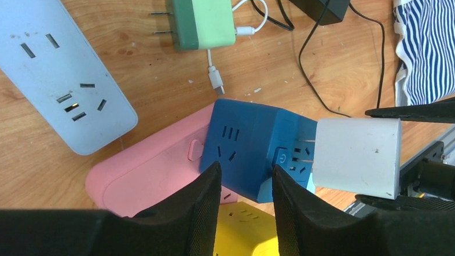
> which way should the gripper go, right or left, to line up with the black adapter?
right
> Is the black adapter located up or down from the plug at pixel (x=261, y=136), as seen in the picture?
up
> When the plug is the comparison point, does the black adapter sit closer to the camera or farther from it?
farther
